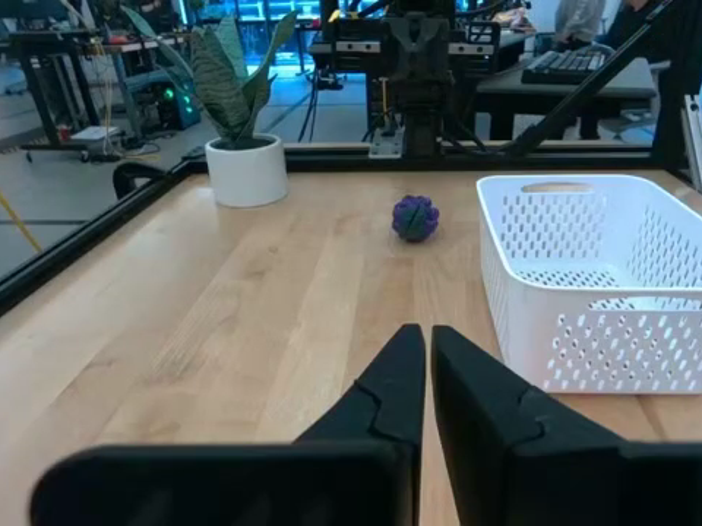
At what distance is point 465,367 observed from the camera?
81 millimetres

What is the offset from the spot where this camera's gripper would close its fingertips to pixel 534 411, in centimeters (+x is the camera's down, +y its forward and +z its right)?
(0.1, -4.4, 0.7)

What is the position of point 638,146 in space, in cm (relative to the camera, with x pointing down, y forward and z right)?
(-18.5, 71.8, 45.8)

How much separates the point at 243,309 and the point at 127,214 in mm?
282

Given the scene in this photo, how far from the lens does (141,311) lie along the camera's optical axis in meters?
0.41

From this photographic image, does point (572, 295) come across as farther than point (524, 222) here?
No

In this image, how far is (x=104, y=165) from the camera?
364.9 centimetres

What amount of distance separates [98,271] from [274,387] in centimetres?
26.6

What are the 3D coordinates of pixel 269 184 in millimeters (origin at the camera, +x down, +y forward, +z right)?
(-101, 624, -104)

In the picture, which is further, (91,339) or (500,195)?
(500,195)

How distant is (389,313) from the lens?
0.39m

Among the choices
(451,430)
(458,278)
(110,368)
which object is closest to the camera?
(451,430)

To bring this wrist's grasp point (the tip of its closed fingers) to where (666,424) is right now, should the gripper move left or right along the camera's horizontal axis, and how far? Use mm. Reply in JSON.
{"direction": "right", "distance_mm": 168}

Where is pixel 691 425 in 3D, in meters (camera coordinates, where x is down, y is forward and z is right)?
(0.096, 0.261, 0.201)

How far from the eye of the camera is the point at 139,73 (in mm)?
3844

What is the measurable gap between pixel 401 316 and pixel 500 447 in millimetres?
326

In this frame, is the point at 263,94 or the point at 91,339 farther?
the point at 263,94

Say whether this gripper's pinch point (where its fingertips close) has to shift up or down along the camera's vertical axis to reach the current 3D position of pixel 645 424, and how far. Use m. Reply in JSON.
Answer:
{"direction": "down", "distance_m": 0.076}

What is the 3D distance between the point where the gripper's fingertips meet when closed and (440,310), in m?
0.29

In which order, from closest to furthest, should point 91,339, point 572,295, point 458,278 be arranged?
point 572,295 < point 91,339 < point 458,278

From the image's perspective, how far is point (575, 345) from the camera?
26.9 cm

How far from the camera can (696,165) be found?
1.927ft

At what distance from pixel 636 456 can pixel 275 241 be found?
501 mm

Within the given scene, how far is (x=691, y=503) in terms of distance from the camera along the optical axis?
0.03 metres

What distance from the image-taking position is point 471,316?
0.38m

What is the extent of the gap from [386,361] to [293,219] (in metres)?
0.50

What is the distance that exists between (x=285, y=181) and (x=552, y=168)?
401 mm
